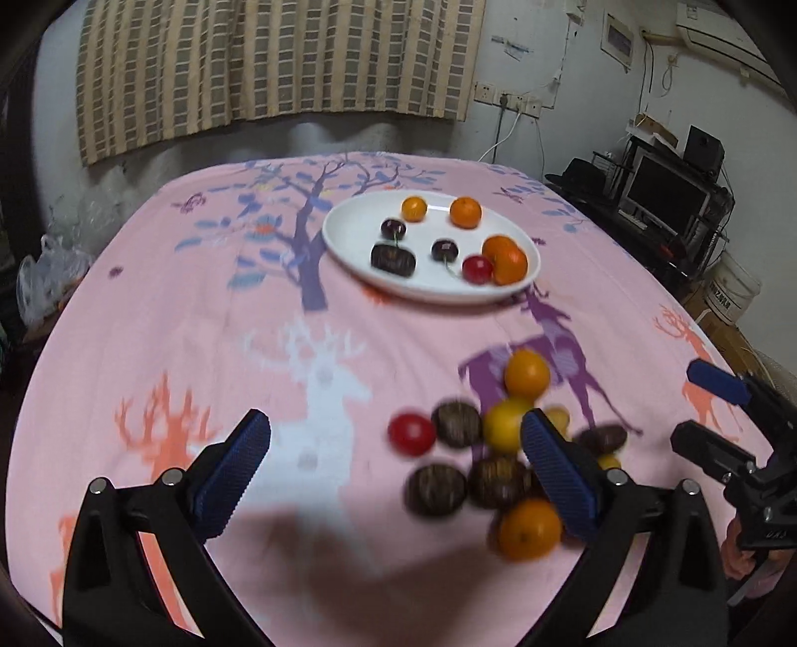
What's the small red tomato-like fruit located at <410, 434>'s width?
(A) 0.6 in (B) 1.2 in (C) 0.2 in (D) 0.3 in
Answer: B
